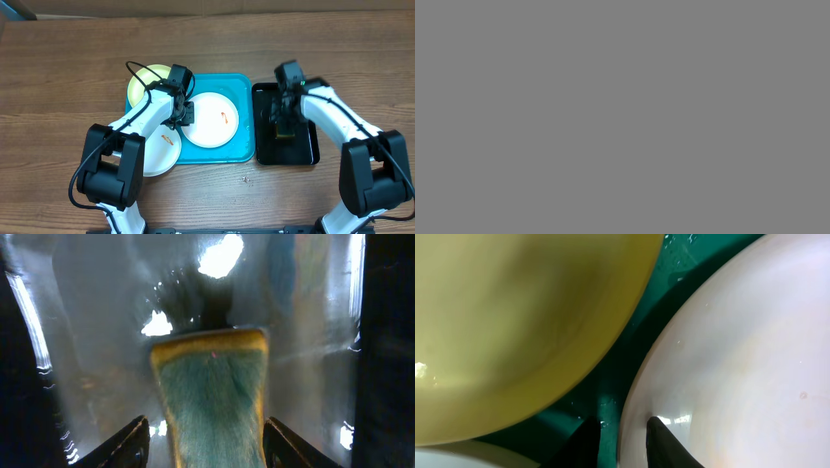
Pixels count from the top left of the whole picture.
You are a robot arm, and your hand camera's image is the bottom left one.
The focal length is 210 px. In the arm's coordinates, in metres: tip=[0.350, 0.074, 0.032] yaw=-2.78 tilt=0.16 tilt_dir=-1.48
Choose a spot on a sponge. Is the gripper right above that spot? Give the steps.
Sponge: at (211, 396)
Spot straight below the gripper: (203, 396)
Gap right in the image ~ 0.004 m
Gap up in the image ~ 0.000 m
Image right, in the arm's axes = (cos(yaw), sin(yaw)) = (cos(-2.78), sin(-2.78)) = (-0.935, -0.354)
Image up, in the arm's axes = (-sin(yaw), cos(yaw)) = (0.354, -0.935)
Move = gap right * image right + gap up * image up = 0.004 * (-0.935, -0.354) + 0.000 * (0.354, -0.935) = (-0.004, -0.001) m
New position = tip + move = (0.350, 0.074) + (-0.004, -0.001) = (0.346, 0.073) m
Distance to move = sqrt((-0.004)**2 + (-0.001)**2) = 0.004 m
Lined up (within 0.02 m)? 0.004 < 0.02, so yes
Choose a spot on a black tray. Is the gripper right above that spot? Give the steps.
Black tray: at (97, 331)
Spot straight below the gripper: (203, 396)
Gap right in the image ~ -0.058 m
Gap up in the image ~ 0.037 m
Image right, in the arm's axes = (cos(yaw), sin(yaw)) = (cos(-2.78), sin(-2.78)) = (-0.935, -0.354)
Image up, in the arm's axes = (-sin(yaw), cos(yaw)) = (0.354, -0.935)
Move = gap right * image right + gap up * image up = -0.058 * (-0.935, -0.354) + 0.037 * (0.354, -0.935) = (0.067, -0.014) m
New position = tip + move = (0.350, 0.074) + (0.067, -0.014) = (0.417, 0.060) m
Distance to move = sqrt(0.067**2 + (-0.014)**2) = 0.068 m
Lined up (within 0.02 m)? 0.068 >= 0.02, so no
